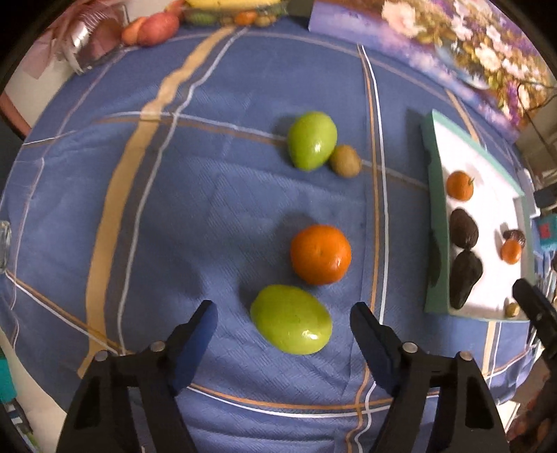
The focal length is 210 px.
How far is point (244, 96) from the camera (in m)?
0.17
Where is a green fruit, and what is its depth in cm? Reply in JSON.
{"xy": [290, 319], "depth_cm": 10.8}
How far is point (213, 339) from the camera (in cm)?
12.9
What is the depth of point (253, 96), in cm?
17.0
